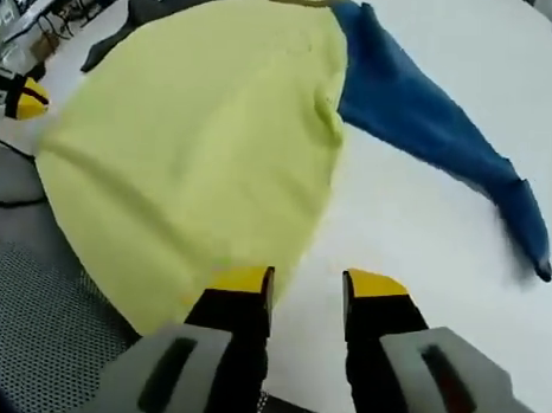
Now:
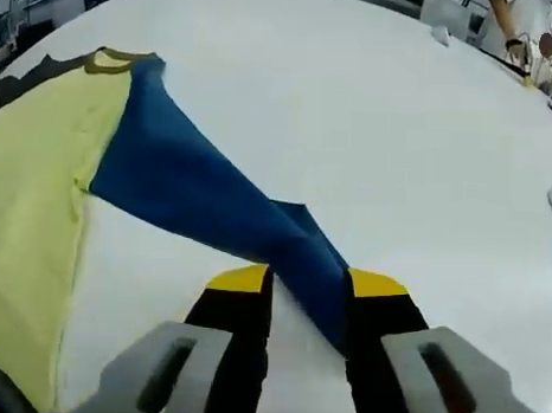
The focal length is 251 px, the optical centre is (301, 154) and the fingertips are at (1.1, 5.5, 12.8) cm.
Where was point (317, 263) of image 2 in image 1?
[526, 204]
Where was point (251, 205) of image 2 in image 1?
[484, 147]
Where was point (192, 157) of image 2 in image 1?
[435, 98]
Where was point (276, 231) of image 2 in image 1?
[503, 171]
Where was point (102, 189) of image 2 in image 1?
[354, 115]
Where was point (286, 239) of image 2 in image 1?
[509, 179]
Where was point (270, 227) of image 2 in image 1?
[499, 167]
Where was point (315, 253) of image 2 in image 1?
[525, 196]
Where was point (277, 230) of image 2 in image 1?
[504, 170]
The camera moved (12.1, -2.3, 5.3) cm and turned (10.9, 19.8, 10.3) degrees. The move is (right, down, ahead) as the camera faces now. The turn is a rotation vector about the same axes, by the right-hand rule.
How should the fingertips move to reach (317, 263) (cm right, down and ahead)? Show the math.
In image 1: (526, 204)
Lens distortion: too large to triangulate
Estimated depth ≈ 13.1 cm
Right of the camera ≈ 0.9 cm
Down from the camera ≈ 6.1 cm
Offset = (right, down, depth) - fingertips = (0.9, 6.1, 13.1) - (1.1, 5.5, 12.8) = (-0.2, 0.6, 0.3) cm
If I closed now, would that point be between the fingertips? yes
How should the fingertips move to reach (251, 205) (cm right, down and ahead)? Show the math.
In image 1: (484, 147)
Lens distortion: too large to triangulate
Estimated depth ≈ 15.9 cm
Right of the camera = (x - centre x) · depth / focal length = (251 - 301) · 15.9 / 251 = -3.2 cm
Down from the camera = (y - centre y) · depth / focal length = (205 - 154) · 15.9 / 251 = 3.2 cm
Offset = (right, down, depth) - fingertips = (-3.2, 3.2, 15.9) - (1.1, 5.5, 12.8) = (-4.3, -2.3, 3.1) cm
If I closed now, would that point be between the fingertips? no
